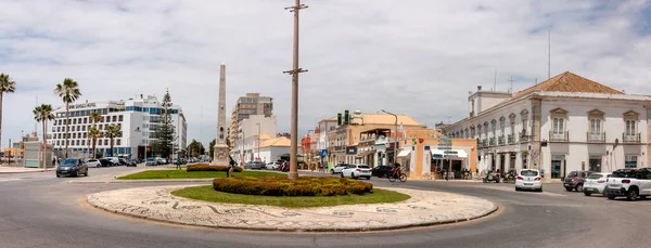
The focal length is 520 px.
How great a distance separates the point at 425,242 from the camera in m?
11.5

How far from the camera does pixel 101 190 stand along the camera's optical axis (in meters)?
24.7

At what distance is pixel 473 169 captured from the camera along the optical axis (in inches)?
2271

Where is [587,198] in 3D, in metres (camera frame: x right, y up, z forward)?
(13.40, -3.83, 26.84)

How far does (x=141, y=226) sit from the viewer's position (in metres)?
12.7

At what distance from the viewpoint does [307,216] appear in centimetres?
1471

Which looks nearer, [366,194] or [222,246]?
[222,246]

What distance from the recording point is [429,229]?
542 inches

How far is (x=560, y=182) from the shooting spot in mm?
49250

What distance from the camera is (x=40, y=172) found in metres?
52.3

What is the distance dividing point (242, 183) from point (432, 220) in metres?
7.50

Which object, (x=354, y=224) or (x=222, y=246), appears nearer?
(x=222, y=246)

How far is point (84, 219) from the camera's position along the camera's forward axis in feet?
45.2

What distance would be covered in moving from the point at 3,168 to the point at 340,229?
6136 centimetres

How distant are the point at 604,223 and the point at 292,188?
973 centimetres

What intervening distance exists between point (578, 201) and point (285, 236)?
57.6 feet

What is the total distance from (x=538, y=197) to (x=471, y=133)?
4408 centimetres

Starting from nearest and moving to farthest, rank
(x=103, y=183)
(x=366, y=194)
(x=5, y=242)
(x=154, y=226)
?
(x=5, y=242), (x=154, y=226), (x=366, y=194), (x=103, y=183)

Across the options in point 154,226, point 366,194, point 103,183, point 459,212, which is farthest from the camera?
point 103,183

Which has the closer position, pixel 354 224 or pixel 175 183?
pixel 354 224

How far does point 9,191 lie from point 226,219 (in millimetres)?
15028

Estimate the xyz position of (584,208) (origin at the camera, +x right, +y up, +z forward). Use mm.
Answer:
(10024, -3278, 20328)

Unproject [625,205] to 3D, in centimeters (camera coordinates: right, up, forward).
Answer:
(1284, -348, 2245)
